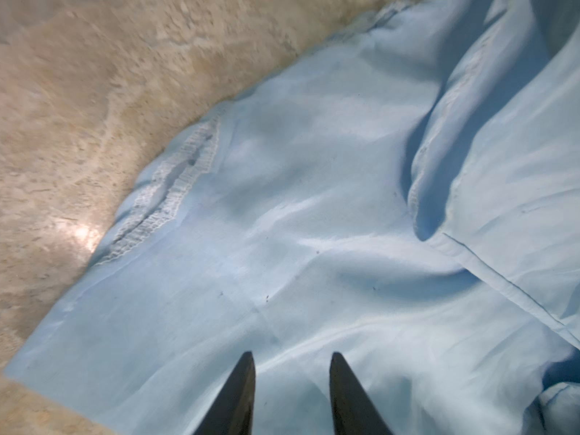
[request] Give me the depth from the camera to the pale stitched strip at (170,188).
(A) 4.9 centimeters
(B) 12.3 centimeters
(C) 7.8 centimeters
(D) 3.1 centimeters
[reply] (B)
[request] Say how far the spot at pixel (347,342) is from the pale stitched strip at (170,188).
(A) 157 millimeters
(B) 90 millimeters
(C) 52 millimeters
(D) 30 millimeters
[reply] (A)
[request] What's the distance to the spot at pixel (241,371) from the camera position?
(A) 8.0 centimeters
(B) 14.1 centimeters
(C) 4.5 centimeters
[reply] (A)
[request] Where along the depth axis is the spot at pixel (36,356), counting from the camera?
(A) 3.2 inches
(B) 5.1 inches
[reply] (B)
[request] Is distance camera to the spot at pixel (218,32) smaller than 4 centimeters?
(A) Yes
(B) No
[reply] (B)
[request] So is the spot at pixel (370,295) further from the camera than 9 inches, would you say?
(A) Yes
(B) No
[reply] (B)
